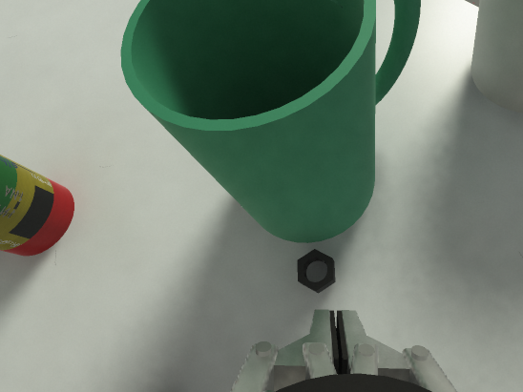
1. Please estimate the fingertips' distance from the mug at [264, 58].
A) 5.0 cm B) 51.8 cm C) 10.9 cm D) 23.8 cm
C
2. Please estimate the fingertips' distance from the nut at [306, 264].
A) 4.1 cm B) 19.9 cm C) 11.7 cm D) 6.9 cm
A
